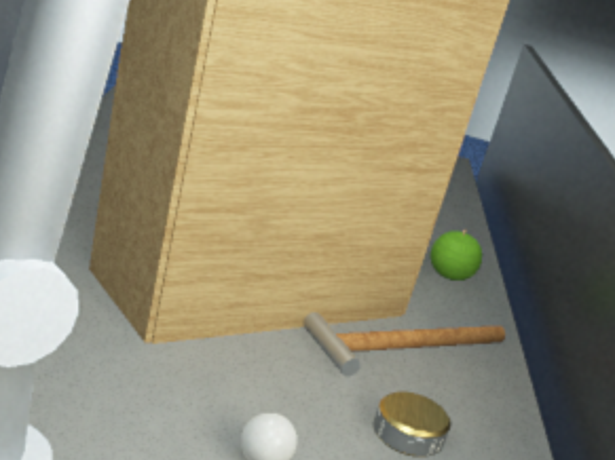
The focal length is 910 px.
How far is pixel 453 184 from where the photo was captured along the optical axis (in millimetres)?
1924

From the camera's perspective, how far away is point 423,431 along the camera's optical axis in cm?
98.3

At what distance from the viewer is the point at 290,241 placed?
1.125m

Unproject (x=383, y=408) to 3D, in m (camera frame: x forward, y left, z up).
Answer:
(1.009, -0.085, -0.200)

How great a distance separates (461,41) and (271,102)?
0.266 meters

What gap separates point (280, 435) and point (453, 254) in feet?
2.010

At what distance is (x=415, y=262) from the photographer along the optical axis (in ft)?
4.156

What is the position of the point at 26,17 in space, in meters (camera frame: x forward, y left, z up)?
(0.651, 0.193, 0.145)

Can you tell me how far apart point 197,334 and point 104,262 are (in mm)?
159

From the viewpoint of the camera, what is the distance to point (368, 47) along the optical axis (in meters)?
1.053

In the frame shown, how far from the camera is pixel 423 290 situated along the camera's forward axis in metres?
1.406

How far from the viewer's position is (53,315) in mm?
718

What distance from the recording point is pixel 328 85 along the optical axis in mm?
1047
